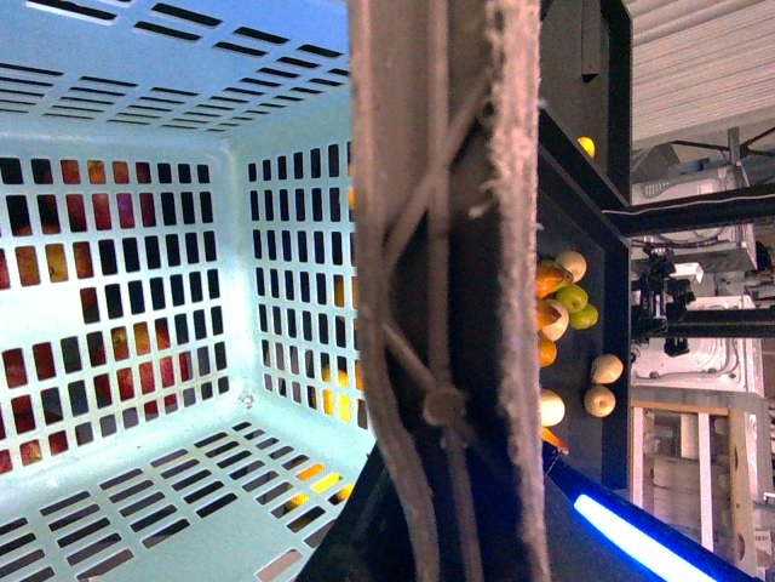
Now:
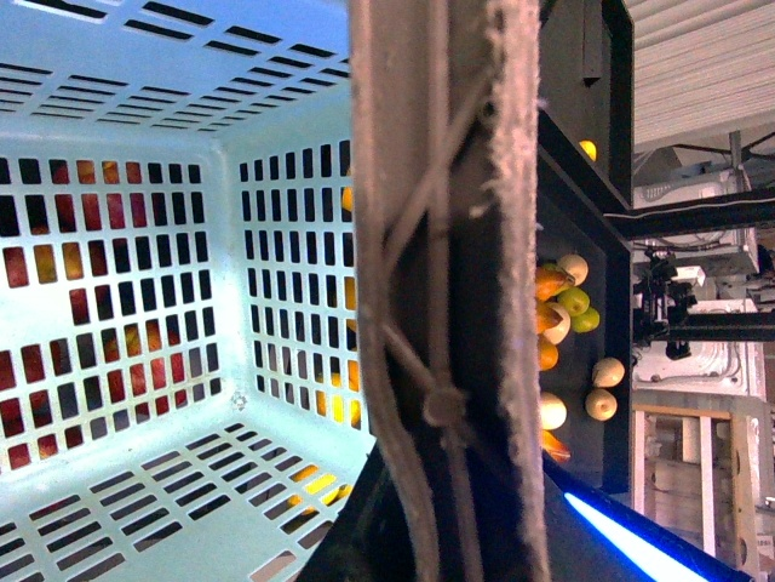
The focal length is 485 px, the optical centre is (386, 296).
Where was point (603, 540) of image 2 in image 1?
on the gripper
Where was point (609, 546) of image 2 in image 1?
on the gripper
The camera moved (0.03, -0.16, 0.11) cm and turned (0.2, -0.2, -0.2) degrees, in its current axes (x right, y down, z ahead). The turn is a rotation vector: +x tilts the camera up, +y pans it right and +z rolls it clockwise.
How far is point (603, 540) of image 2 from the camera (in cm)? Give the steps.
Match in image 1: it moves with the camera, so can't triangulate
Depth by eye ~ 6.7 cm
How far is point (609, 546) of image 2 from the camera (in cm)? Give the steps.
Match in image 1: it moves with the camera, so can't triangulate
Depth by eye ~ 6.6 cm
